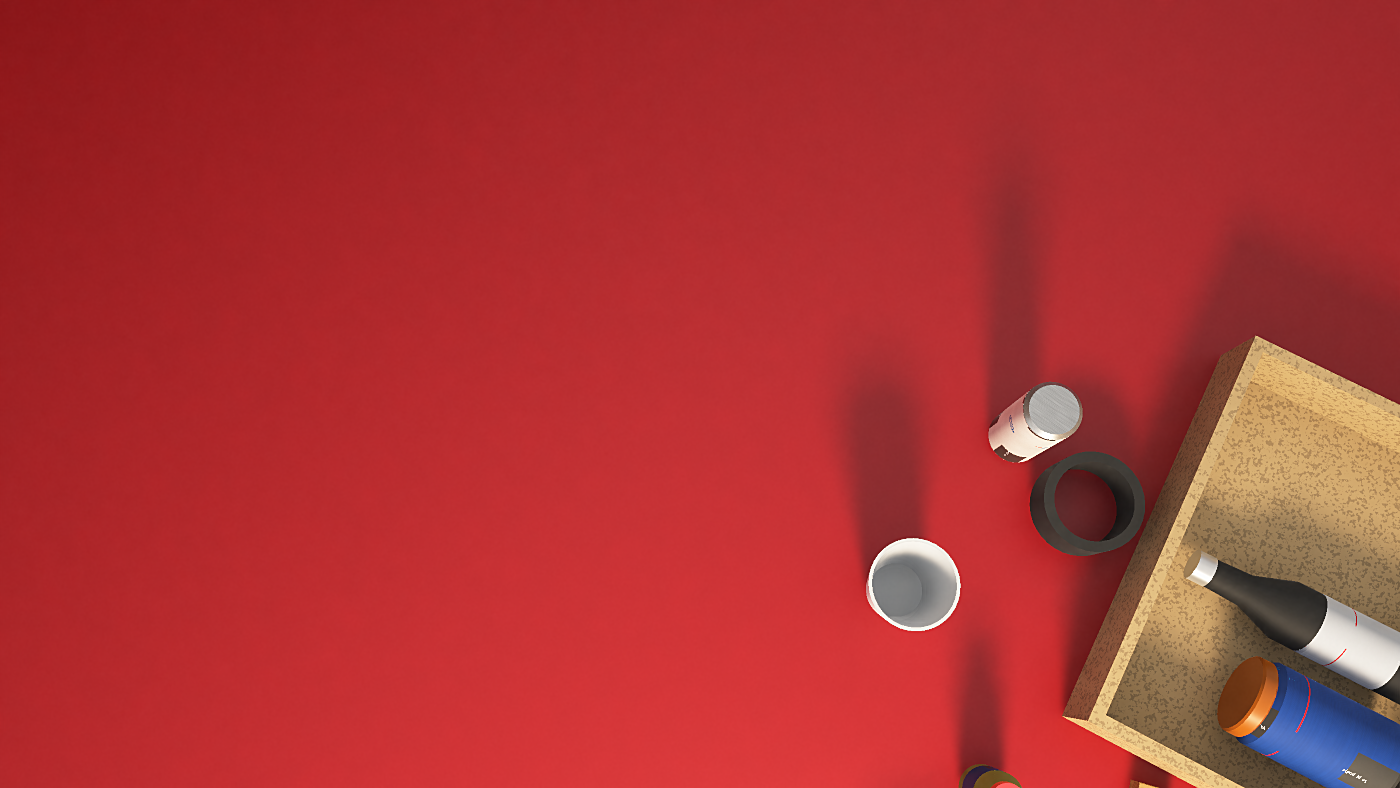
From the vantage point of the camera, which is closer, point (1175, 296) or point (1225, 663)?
point (1225, 663)

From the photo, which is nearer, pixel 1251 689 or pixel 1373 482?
pixel 1251 689

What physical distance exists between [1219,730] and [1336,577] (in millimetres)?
192

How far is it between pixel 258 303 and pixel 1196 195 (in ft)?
3.223

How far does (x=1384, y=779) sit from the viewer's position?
999 mm

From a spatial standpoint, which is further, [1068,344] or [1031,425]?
[1068,344]

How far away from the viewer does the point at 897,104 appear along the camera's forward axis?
1.226 metres

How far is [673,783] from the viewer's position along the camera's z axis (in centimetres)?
107.5

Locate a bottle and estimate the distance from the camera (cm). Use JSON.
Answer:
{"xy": [1308, 623], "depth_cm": 104.7}

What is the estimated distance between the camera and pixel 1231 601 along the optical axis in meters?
1.079

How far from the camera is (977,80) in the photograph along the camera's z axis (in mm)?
1232

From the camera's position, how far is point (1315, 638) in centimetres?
104.8

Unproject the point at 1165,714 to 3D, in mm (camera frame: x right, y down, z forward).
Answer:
(441, 304, 1086)

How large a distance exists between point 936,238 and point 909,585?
0.360 meters

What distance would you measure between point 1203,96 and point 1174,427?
0.367 m

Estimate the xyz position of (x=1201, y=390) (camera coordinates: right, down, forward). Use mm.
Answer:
(507, -4, 1158)

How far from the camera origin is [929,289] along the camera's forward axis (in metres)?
1.181

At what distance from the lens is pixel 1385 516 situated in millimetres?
1127
